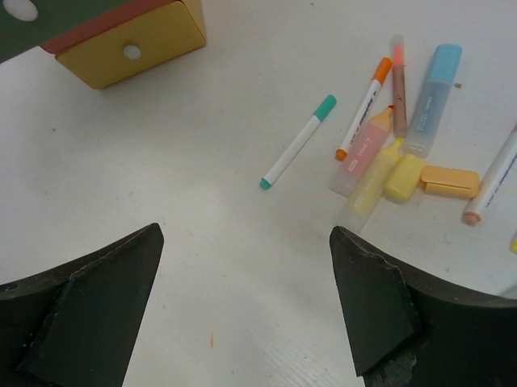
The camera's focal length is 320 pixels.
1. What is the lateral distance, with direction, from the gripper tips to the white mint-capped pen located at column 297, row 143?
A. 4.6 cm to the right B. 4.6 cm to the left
A
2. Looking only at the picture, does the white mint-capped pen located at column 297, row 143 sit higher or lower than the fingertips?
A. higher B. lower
A
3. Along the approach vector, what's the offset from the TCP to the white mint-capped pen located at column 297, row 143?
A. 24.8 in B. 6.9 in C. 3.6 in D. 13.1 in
B
